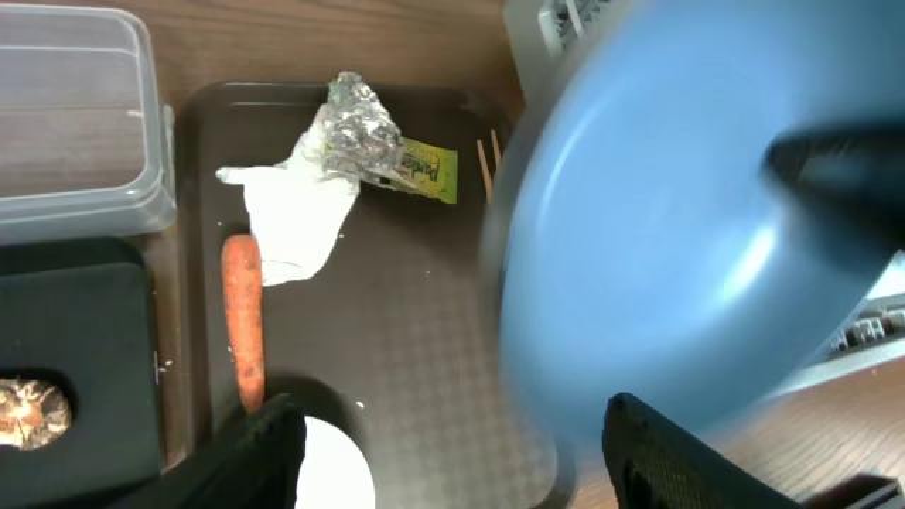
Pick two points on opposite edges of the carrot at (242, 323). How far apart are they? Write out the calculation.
Actual size ~ 13.0 cm
Edge pixels: (240, 235), (245, 409)
Size in the image = sqrt((245 - 240)**2 + (409 - 235)**2) = 174 px
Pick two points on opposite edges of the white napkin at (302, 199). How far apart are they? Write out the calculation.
Actual size ~ 8.8 cm
Edge pixels: (250, 226), (347, 176)
Size in the image = sqrt((347 - 250)**2 + (226 - 176)**2) = 109 px
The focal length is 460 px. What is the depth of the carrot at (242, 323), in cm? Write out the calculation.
Depth = focal length * actual size / size in the image = 460 * 13.0 / 174 = 34.4 cm
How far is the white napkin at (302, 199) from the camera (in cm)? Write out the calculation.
Depth = focal length * actual size / size in the image = 460 * 8.8 / 109 = 37.1 cm
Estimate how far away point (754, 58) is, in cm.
18.4
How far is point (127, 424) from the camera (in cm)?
31.8
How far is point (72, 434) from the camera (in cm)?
30.8
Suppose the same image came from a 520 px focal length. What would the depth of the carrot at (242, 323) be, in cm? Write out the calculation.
Depth = focal length * actual size / size in the image = 520 * 13.0 / 174 = 38.9 cm
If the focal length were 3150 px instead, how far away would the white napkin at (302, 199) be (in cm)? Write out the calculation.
Depth = focal length * actual size / size in the image = 3150 * 8.8 / 109 = 254.3 cm
